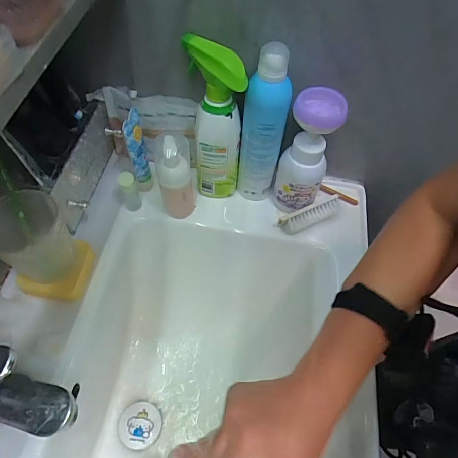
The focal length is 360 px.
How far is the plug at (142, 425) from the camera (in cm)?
54.2
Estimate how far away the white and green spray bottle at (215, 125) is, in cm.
50.7
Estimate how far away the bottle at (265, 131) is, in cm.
49.8
